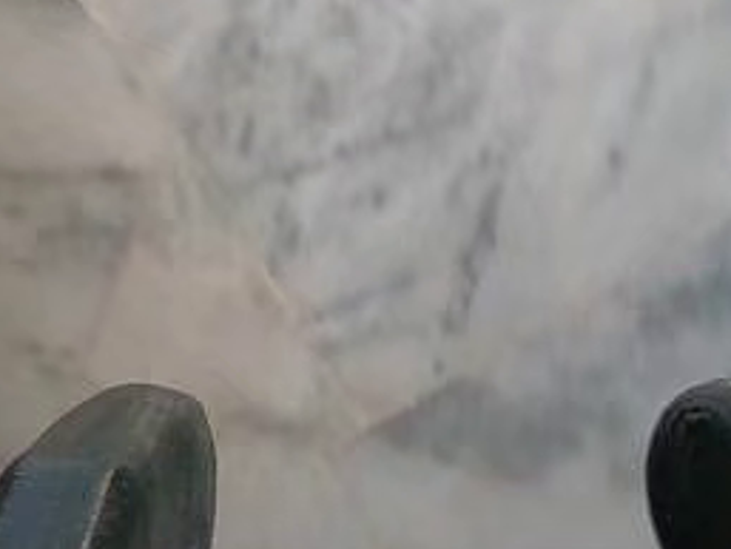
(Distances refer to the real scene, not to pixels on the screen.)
The segment joining pixel [507, 180] and pixel [388, 137] has a length of 77 mm.
A straight line from pixel [382, 453] to pixel [95, 4] would be 338 mm long.
The distance between the lens and pixel [382, 453] is 667 mm.
In camera coordinates, pixel [388, 137] has a depth of 708 mm.
